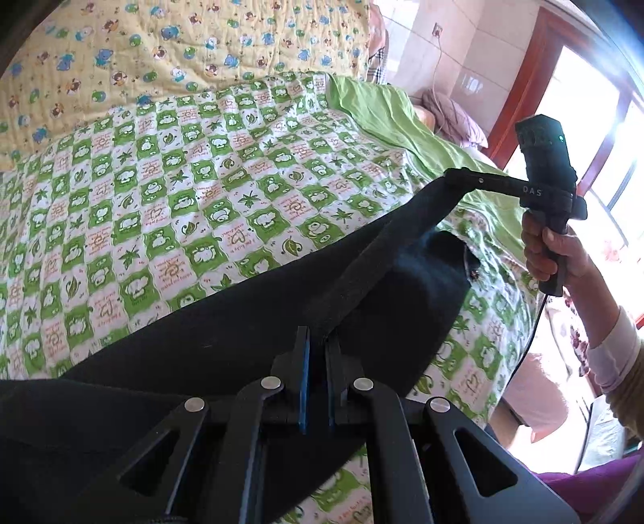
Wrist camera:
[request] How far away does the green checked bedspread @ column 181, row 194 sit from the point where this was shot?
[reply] 28 cm
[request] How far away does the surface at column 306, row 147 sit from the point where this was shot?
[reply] 38 cm
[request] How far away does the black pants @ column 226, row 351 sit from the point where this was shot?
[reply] 15 cm
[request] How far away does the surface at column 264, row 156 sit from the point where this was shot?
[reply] 35 cm
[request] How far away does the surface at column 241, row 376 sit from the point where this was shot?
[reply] 14 cm
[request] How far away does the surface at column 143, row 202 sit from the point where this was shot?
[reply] 26 cm
